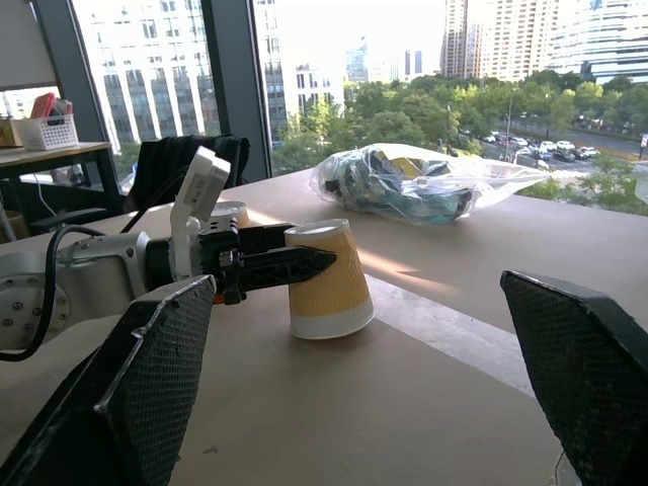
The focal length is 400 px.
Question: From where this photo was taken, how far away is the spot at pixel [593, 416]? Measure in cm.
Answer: 7.0

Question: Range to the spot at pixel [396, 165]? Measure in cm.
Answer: 58.5

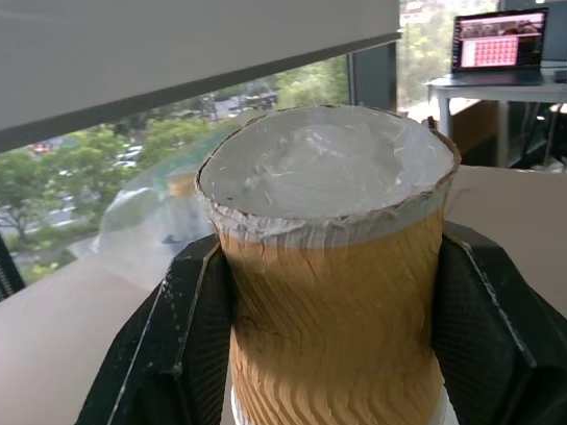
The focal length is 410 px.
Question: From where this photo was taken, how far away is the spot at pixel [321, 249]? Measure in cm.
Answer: 6.9

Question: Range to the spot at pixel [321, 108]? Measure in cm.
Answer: 11.1

